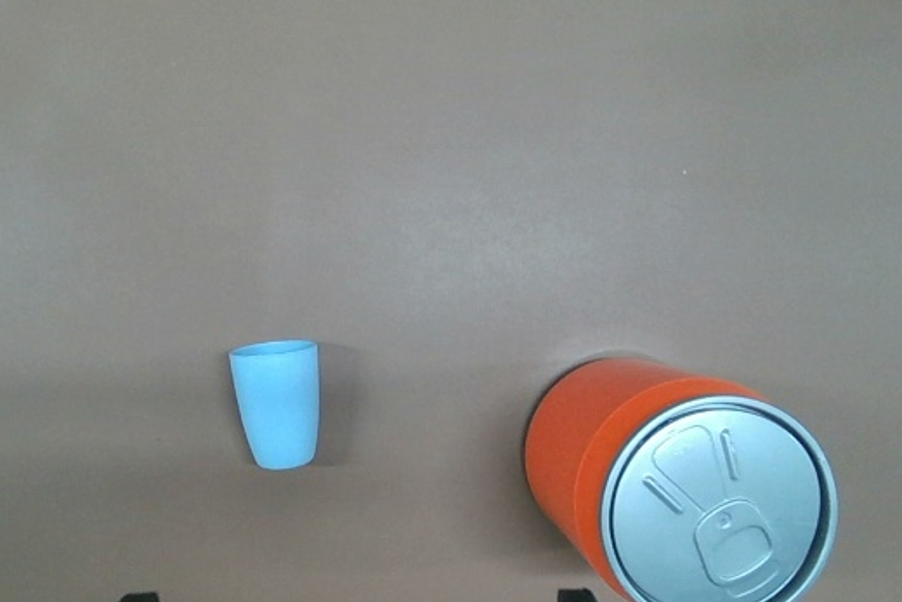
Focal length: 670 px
**Question:** Cutting a strip off one side of this photo to lose the small light-blue tapered plastic cup at x=274, y=375 but keep the can at x=691, y=491, which side should I cut, right or left?
**Answer:** Left

**Question:** Would nudging the can at x=691, y=491 a little to the left in the camera's view make the gap between the can at x=691, y=491 and the gripper larger or smaller?
**Answer:** Smaller

**Question:** Suppose a half-photo thumbnail must exclude the small light-blue tapered plastic cup at x=274, y=375. Which half, right or left, should it show?
**Answer:** Right

